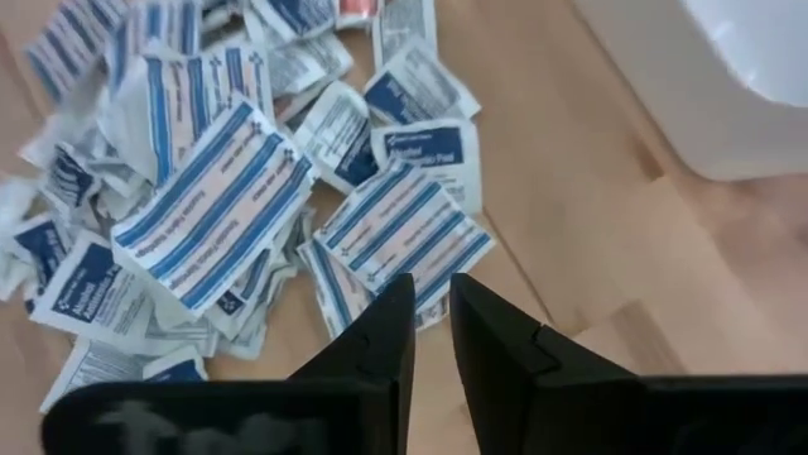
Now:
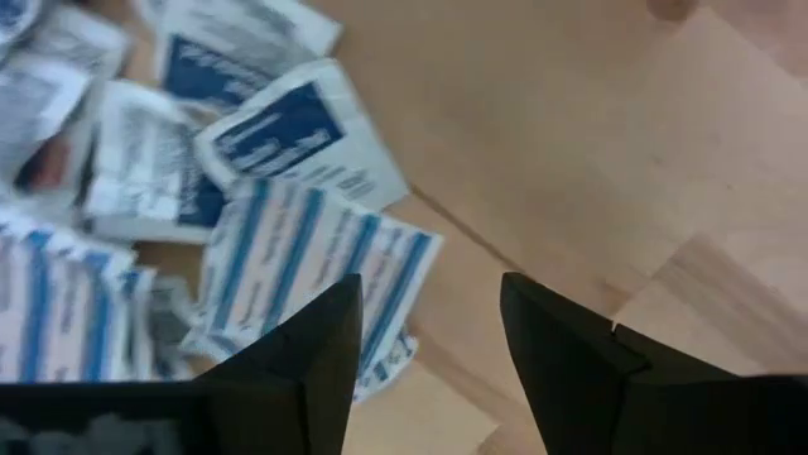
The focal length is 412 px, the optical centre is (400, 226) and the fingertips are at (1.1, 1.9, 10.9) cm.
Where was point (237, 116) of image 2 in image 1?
[405, 128]
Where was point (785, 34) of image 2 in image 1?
[706, 207]
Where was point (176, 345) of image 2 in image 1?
[300, 244]
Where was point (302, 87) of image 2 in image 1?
[452, 128]
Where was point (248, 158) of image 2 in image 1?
[400, 152]
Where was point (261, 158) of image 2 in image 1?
[408, 155]
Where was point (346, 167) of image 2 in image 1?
[456, 180]
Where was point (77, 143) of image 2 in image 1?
[297, 103]
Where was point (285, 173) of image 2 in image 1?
[420, 169]
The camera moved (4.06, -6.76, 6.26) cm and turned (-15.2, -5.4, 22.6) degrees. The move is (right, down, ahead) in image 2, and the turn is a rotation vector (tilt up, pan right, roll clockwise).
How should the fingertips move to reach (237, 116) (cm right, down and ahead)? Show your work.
Same point in image 1: (405, 128)
Lens distortion: small
With the camera's turn undone = (405, 128) rotated by (15.2, 5.4, -22.6) degrees = (381, 3)
Disparity in x = 381 - 237 = 144 px
Pixels from centre = 381 - 400 = -19 px
Depth = (focal length * move right - pixels from centre * move ahead) / disparity = (412 * 4.06 - (-19) * 6.26) / 144 = (1672.72 - (-118.94)) / 144 = 1791.66 / 144 = 12.4 cm
Right of the camera = (x - centre x) * depth / focal length = (237 - 400) * 12.4 / 412 = -4.9 cm
Down from the camera = (y - centre y) * depth / focal length = (116 - 226) * 12.4 / 412 = -3.3 cm
From the fingertips = (right, down, depth) - fingertips = (-4.9, -3.3, 12.4) - (1.1, 1.9, 10.9) = (-6.0, -5.2, 1.5) cm
Is that point where the fingertips would close? no
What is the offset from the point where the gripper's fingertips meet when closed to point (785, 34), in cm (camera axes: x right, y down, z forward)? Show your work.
Same point in image 1: (706, 207)
Lens distortion: small
With the camera's turn undone = (706, 207) rotated by (15.2, 5.4, -22.6) degrees = (743, -60)
Disparity in y = -60 - 34 = -94 px
Pixels from centre = -60 - 226 = -286 px
Depth = (focal length * move down - pixels from centre * move ahead) / disparity = (412 * (-6.76) - (-286) * 6.26) / (-94) = (-2785.12 - (-1790.36)) / (-94) = -994.76 / (-94) = 10.6 cm
Right of the camera = (x - centre x) * depth / focal length = (785 - 400) * 10.6 / 412 = 9.9 cm
Down from the camera = (y - centre y) * depth / focal length = (34 - 226) * 10.6 / 412 = -4.9 cm
From the fingertips = (right, down, depth) - fingertips = (9.9, -4.9, 10.6) - (1.1, 1.9, 10.9) = (8.8, -6.8, -0.3) cm
Is that point where the fingertips would close? no
